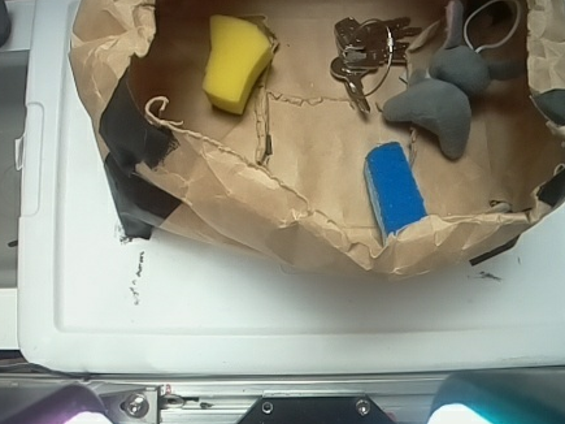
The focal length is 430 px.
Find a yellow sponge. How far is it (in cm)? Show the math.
Location: (234, 64)
Endpoints: (235, 115), (245, 18)
Size in the image = sqrt((245 - 235)^2 + (115 - 18)^2) = 98 px
Actual size: about 6.1 cm
Distance from the camera = focal length * actual size / size in the image = 430 * 6.1 / 98 = 26.8 cm
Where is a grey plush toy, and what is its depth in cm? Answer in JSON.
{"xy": [442, 86], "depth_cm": 26.4}
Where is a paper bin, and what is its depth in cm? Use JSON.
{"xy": [248, 190], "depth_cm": 16.9}
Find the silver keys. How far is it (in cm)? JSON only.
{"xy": [365, 48], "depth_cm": 29.9}
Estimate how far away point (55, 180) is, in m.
0.30
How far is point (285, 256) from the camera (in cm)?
19.5
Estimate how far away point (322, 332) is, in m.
0.28
